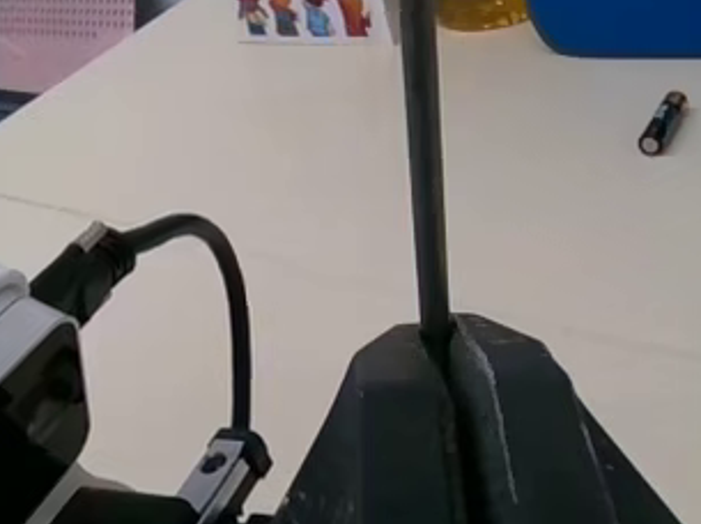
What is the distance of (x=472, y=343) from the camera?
0.09m

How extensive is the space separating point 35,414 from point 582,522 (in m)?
0.12

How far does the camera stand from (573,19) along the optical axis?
566 millimetres

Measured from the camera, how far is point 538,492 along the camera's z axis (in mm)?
65

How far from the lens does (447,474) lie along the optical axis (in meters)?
0.07

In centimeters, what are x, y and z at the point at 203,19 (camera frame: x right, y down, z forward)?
(-13.6, -22.6, 84.3)

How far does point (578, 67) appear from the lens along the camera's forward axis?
0.57 meters

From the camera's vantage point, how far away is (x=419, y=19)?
0.09m

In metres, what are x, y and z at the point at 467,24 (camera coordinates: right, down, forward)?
(0.086, -0.174, 0.662)

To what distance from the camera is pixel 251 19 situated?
29.45 inches

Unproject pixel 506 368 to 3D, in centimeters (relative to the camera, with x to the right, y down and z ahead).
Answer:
(1.4, 0.9, 7.9)

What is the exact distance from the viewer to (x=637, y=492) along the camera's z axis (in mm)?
68

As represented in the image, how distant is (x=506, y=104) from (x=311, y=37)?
8.69 inches

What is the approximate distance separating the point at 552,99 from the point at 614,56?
55 mm

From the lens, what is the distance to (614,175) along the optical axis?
1.548 feet
